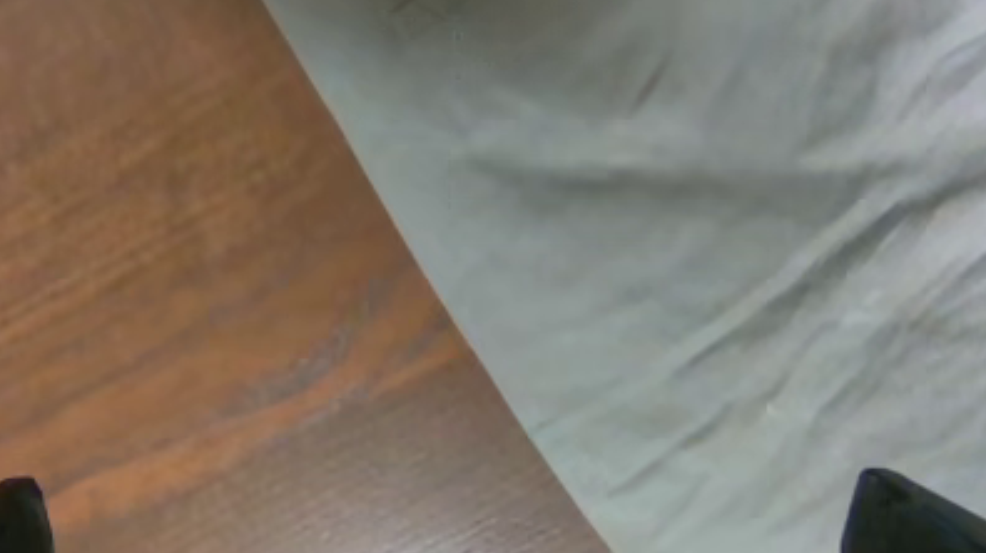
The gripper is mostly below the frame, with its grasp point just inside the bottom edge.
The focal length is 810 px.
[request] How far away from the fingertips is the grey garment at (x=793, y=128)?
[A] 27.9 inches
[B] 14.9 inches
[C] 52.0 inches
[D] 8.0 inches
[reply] [D] 8.0 inches
